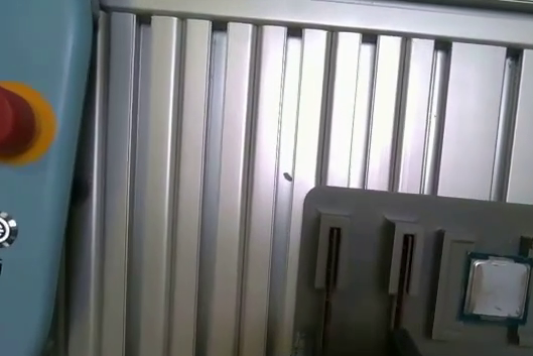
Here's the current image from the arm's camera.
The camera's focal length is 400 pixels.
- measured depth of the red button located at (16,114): 16.4 centimeters.
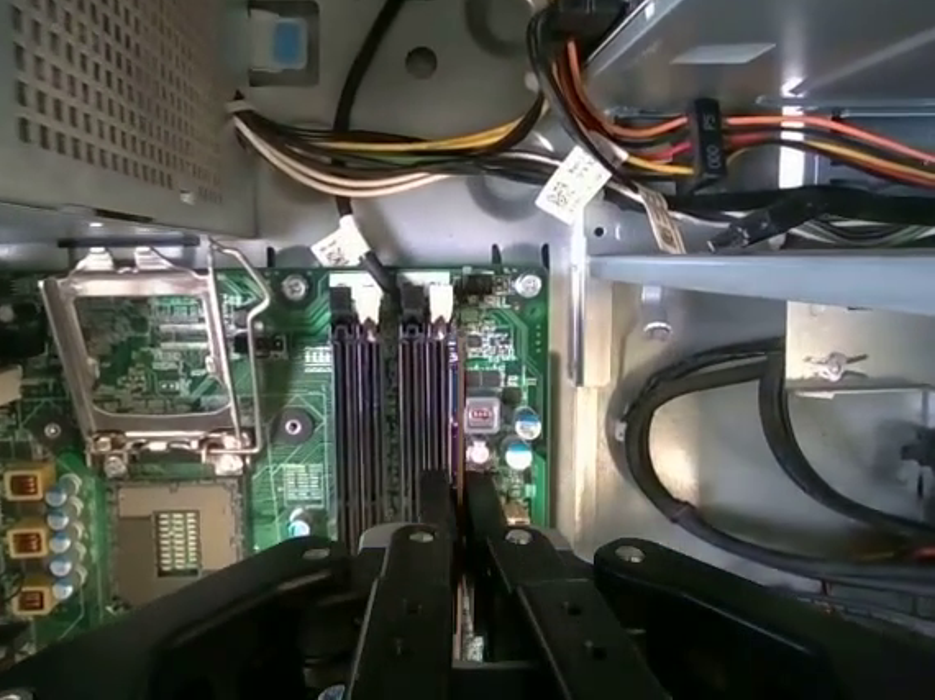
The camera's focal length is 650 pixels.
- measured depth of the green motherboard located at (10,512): 20.1 centimeters.
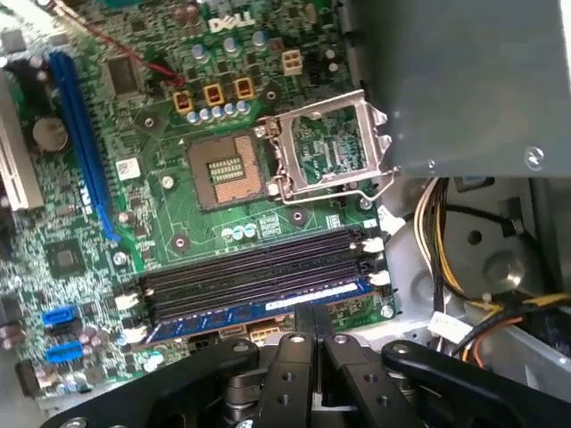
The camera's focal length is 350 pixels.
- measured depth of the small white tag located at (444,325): 20.8 centimeters.
